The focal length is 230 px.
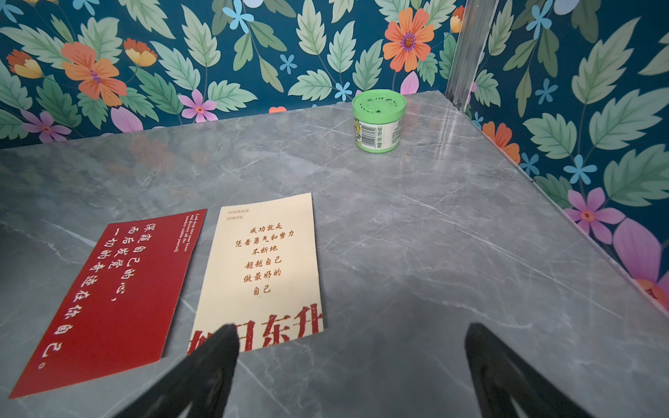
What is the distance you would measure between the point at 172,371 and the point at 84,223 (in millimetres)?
305

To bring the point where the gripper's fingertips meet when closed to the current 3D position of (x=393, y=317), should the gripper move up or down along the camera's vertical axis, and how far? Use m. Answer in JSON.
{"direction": "down", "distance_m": 0.031}

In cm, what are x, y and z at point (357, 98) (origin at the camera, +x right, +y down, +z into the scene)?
(2.2, -13.0, 30.4)

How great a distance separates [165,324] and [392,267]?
0.621 ft

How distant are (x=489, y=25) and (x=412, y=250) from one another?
1.232 ft

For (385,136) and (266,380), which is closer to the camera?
(266,380)

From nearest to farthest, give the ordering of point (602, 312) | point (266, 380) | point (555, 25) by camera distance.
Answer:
1. point (266, 380)
2. point (602, 312)
3. point (555, 25)

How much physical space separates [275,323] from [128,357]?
0.106 metres

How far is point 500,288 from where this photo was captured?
0.638 feet

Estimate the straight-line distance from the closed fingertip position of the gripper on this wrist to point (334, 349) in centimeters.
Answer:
8.7

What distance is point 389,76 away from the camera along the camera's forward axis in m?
0.414

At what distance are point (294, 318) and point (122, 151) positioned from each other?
1.255 feet

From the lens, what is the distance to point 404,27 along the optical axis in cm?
37.0

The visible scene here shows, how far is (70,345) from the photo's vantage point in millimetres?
177

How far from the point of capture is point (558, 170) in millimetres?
296

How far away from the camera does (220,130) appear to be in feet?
1.268

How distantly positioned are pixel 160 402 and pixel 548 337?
229 millimetres

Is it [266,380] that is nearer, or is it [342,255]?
[266,380]

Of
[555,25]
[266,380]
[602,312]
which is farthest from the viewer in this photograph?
[555,25]

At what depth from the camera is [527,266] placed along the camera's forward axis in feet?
0.679

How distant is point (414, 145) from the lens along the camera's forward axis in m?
0.331

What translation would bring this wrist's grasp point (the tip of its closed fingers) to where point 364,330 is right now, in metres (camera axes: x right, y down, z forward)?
(0.017, 0.037, 0.081)

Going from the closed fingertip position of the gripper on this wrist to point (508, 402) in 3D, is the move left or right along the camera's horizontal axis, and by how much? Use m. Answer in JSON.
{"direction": "right", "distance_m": 0.054}

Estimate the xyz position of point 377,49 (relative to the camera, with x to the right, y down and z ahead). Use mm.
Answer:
(59, -238, 384)

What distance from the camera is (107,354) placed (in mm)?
172

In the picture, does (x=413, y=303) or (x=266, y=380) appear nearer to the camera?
(x=266, y=380)

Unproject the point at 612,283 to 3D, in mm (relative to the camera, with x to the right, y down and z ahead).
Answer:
(228, 61, 196)
